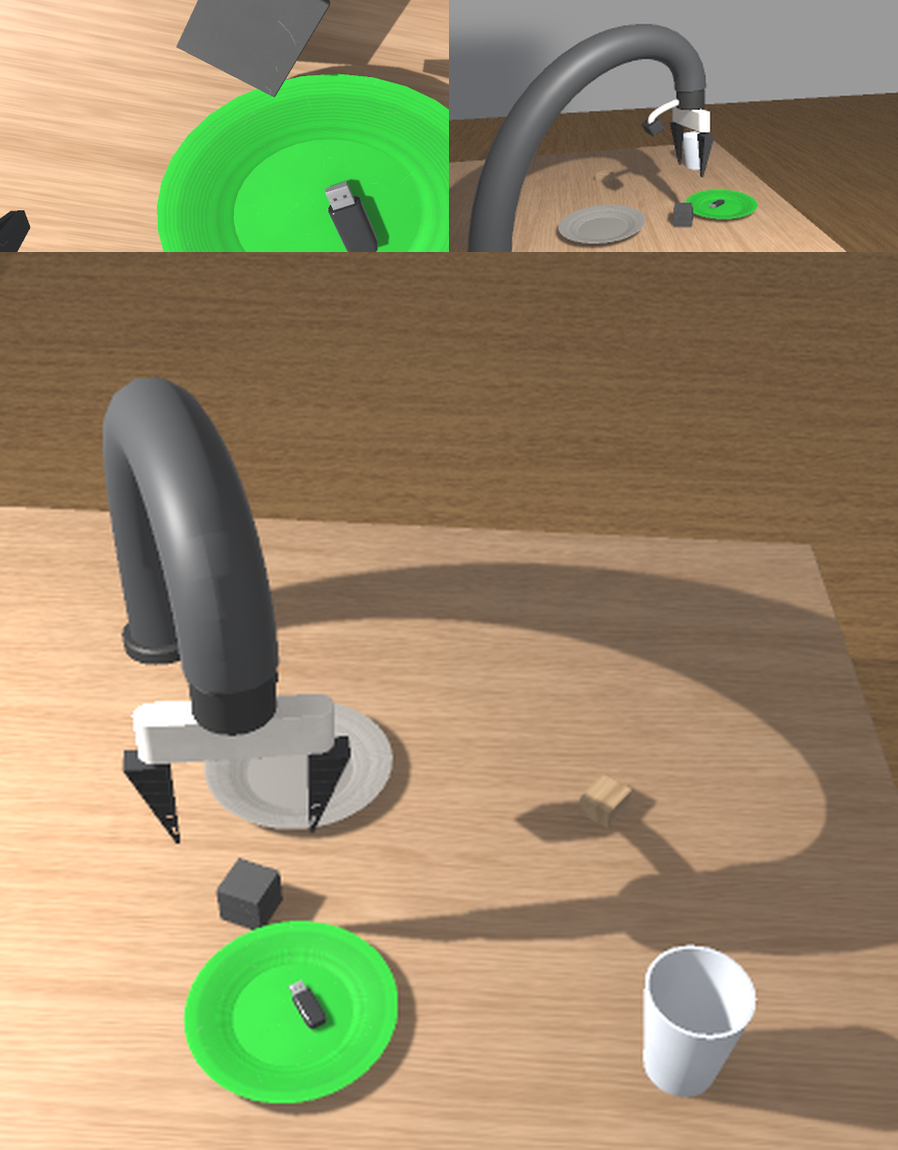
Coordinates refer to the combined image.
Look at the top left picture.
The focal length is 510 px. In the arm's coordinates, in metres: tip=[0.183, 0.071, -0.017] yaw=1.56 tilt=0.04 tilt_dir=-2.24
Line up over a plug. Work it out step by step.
Plug: pixel (351, 221)
Going straight down, the gripper lands at: (266, 81)
Error right in the picture ≈ 0.039 m
Error up in the picture ≈ -0.093 m
Picture right, in the arm's axes = (cos(yaw), sin(yaw)) = (cos(1.56), sin(1.56)) = (0.011, 1.000)
Picture up, in the arm's axes = (-sin(yaw), cos(yaw)) = (-1.000, 0.011)
Move = error right * picture right + error up * picture up = 0.039 * (0.011, 1.000) + (-0.093) * (-1.000, 0.011) = (0.093, 0.038) m
Goal = tip + move = (0.183, 0.071) + (0.093, 0.038) = (0.276, 0.109) m
Length of the move = sqrt(0.093^2 + 0.038^2) = 0.100 m
Already lined up (within 0.02 m)? 0.100 >= 0.02, so no
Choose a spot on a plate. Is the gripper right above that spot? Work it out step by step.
Plate: pixel (283, 229)
Going straight down, the gripper lands at: (266, 81)
Error right in the picture ≈ 0.002 m
Error up in the picture ≈ -0.105 m
Picture right, in the arm's axes = (cos(yaw), sin(yaw)) = (cos(1.56), sin(1.56)) = (0.011, 1.000)
Picture up, in the arm's axes = (-sin(yaw), cos(yaw)) = (-1.000, 0.011)
Move = error right * picture right + error up * picture up = 0.002 * (0.011, 1.000) + (-0.105) * (-1.000, 0.011) = (0.105, 0.001) m
Goal = tip + move = (0.183, 0.071) + (0.105, 0.001) = (0.288, 0.072) m
Length of the move = sqrt(0.105^2 + 0.001^2) = 0.105 m
Lined up (within 0.02 m)? 0.105 >= 0.02, so no
